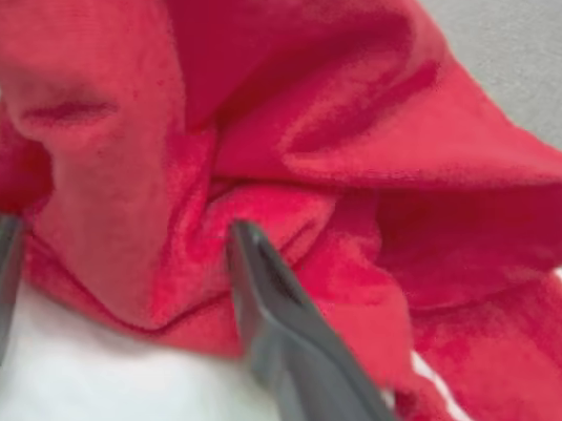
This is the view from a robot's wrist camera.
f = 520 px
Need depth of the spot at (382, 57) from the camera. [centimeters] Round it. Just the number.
11
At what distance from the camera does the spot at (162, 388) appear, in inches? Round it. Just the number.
4
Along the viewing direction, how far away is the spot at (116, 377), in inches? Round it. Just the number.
4
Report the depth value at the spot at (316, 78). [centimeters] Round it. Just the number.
11
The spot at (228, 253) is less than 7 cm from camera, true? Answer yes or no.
no
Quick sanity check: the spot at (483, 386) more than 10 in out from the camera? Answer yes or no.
no
